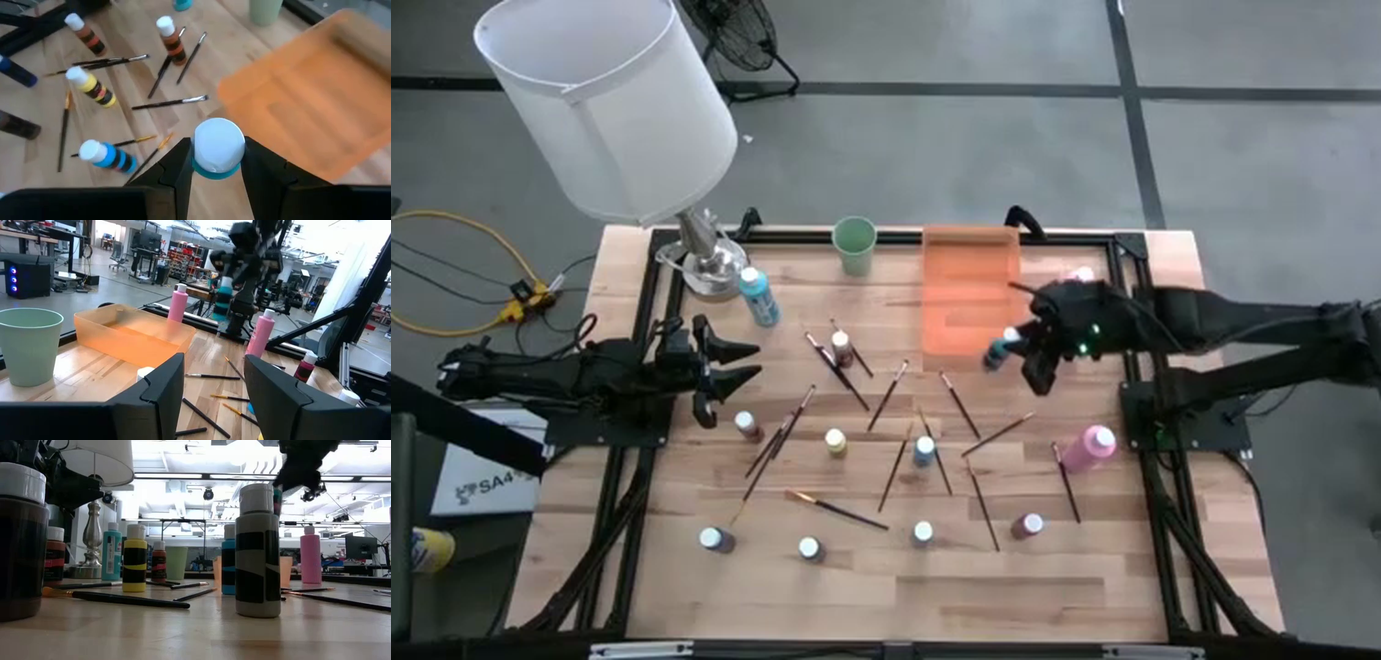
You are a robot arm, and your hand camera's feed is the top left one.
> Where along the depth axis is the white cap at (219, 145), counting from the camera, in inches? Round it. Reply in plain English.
The distance from the camera to the white cap at (219, 145) is 4in.
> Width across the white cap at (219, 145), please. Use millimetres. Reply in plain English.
A grasp on the white cap at (219, 145) requires a jaw opening of about 24mm.
